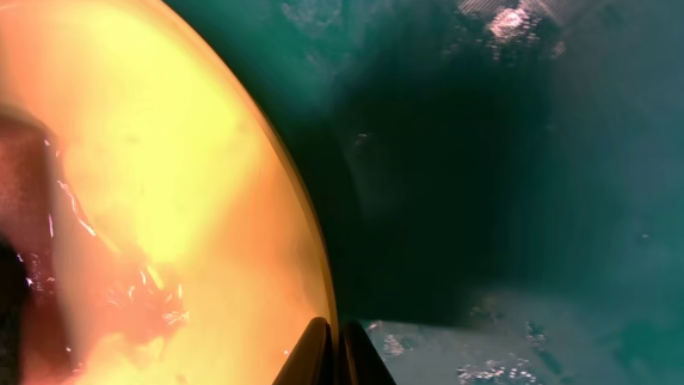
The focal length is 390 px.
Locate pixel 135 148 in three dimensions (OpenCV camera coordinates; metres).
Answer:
(-0.058, -0.012, 0.106)

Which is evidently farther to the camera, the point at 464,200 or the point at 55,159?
the point at 55,159

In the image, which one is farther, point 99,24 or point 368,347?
point 99,24

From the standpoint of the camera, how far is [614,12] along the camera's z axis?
0.249 ft

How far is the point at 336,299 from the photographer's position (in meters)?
0.11

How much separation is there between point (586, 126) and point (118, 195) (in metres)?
0.12

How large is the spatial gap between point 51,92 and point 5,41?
0.061ft

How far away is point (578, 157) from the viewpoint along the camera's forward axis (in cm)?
8.3

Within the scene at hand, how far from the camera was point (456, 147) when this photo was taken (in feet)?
0.29

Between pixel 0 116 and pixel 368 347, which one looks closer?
pixel 368 347

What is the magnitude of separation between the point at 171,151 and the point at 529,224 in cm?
9.2

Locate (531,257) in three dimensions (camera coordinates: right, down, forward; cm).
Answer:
(4.4, 1.5, 9.1)

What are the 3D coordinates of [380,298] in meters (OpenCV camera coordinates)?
(0.010, 0.028, 0.103)

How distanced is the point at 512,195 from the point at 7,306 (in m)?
0.15

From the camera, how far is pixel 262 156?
0.323 ft

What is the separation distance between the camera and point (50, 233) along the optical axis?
122 mm

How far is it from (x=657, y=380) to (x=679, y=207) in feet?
0.14

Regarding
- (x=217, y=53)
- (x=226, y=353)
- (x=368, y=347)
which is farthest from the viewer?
(x=226, y=353)

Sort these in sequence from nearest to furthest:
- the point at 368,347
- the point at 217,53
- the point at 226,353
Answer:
the point at 368,347
the point at 217,53
the point at 226,353

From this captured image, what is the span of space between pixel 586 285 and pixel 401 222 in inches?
1.74

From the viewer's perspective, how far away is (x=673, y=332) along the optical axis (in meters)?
0.09

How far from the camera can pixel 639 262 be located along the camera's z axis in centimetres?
8.5

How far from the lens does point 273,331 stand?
111 millimetres
